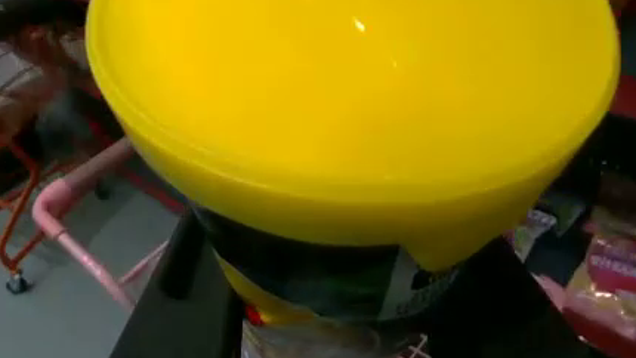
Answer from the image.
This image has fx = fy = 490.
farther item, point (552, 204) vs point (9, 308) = point (9, 308)
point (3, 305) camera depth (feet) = 5.7
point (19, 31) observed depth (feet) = 5.4
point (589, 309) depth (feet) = 2.5
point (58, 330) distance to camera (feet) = 5.3
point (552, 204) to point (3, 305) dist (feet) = 6.1
